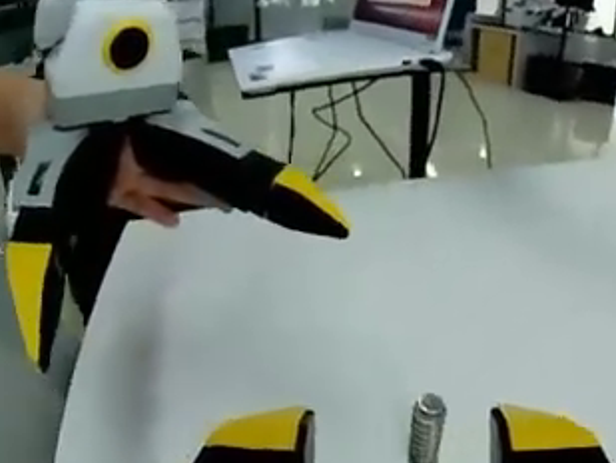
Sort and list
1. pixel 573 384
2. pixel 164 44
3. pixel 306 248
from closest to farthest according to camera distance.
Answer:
pixel 164 44 → pixel 573 384 → pixel 306 248

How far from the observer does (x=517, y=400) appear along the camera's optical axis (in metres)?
0.223

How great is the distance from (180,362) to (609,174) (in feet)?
1.979

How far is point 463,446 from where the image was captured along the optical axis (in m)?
0.204

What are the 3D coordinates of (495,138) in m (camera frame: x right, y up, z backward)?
(1.388, 0.707, -2.888)

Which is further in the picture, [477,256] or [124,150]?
[477,256]

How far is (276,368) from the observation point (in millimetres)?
276

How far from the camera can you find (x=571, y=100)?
13.073ft

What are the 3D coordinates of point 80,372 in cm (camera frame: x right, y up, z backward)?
(-18.1, -10.6, -28.0)

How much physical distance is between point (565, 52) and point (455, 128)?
222.0 cm

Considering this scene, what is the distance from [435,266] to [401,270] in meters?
0.031

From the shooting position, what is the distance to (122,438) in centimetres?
22.9

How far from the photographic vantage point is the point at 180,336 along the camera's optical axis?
0.311 m

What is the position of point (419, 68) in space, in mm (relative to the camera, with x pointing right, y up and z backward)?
(132, 201, -478)

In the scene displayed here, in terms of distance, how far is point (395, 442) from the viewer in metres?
0.215

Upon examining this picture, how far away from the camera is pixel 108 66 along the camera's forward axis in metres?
0.182

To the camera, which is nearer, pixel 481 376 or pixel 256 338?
pixel 481 376

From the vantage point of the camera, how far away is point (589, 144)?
108.53 inches

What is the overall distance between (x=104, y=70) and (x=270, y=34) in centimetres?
557.3

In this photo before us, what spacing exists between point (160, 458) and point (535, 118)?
158.55 inches

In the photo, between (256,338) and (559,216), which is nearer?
(256,338)

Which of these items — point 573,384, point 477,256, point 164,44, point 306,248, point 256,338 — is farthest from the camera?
point 306,248

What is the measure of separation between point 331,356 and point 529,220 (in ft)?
0.902
